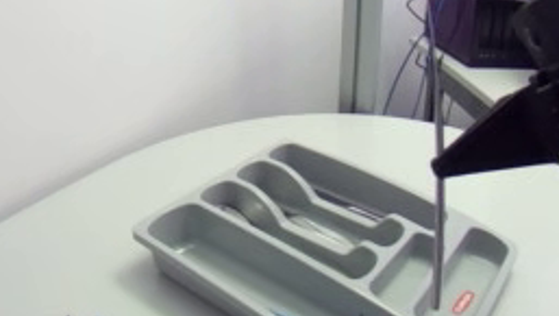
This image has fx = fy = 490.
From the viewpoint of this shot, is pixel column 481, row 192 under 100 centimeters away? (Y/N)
Y.
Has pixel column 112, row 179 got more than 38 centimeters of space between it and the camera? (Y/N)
Y.
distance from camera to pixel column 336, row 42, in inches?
That's 50.9 inches.
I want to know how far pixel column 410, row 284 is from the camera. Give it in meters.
Close to 0.513 meters.
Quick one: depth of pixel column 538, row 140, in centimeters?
Looks like 27.0 centimeters.
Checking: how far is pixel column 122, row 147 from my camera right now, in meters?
It's 0.806 meters away.
